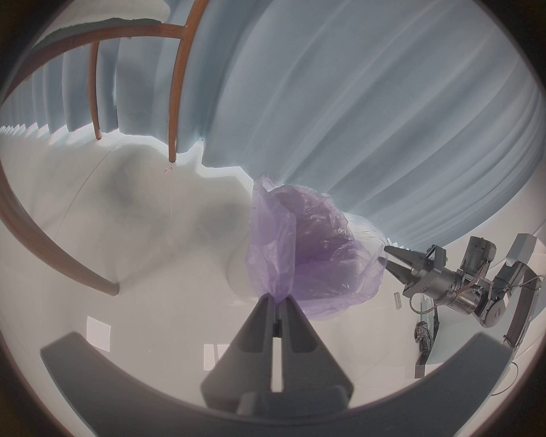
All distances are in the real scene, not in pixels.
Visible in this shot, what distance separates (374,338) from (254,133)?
100.4 centimetres

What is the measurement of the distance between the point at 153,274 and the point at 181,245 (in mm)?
101

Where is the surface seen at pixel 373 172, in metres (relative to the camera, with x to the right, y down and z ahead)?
(0.389, -0.180, 0.488)

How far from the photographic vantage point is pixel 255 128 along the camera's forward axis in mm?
420

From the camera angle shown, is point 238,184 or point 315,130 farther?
point 238,184

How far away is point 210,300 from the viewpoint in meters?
0.314

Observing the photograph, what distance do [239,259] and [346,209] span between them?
0.499m

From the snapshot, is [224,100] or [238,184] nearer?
[224,100]

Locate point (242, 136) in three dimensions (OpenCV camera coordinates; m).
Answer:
(-0.097, -0.261, 0.423)

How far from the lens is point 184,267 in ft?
1.043

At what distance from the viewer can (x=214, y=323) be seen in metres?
0.290

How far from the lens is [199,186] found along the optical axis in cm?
44.5

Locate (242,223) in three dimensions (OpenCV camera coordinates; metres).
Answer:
(-0.097, 0.015, 0.466)

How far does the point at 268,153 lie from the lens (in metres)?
0.438

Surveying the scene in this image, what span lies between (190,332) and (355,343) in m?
0.607

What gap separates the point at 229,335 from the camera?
0.292 m

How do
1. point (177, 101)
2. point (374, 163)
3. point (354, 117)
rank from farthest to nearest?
point (374, 163) → point (354, 117) → point (177, 101)

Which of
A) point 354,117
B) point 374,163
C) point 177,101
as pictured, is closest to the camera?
point 177,101

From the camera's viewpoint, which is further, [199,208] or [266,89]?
[199,208]

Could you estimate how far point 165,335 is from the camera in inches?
8.73

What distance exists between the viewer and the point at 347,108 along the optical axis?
13.47 inches

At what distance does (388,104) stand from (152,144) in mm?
762

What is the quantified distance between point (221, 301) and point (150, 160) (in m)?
0.496
